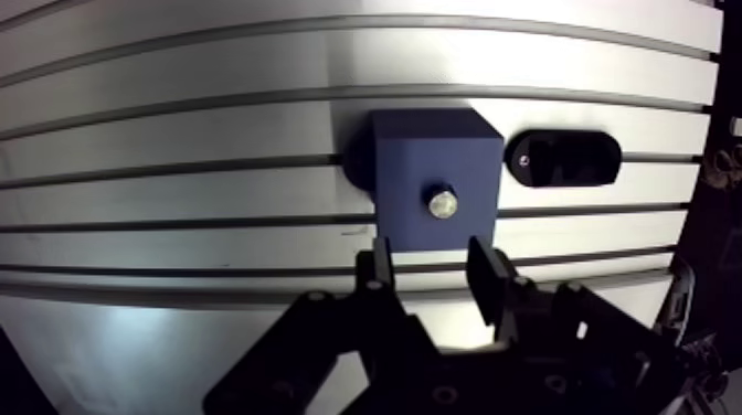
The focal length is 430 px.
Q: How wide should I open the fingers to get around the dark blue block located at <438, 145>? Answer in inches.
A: 2.9 in
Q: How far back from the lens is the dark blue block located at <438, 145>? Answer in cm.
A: 23.3 cm
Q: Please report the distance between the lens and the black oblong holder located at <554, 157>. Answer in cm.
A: 27.8 cm
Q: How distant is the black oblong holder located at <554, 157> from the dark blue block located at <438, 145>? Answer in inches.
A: 4.2 in
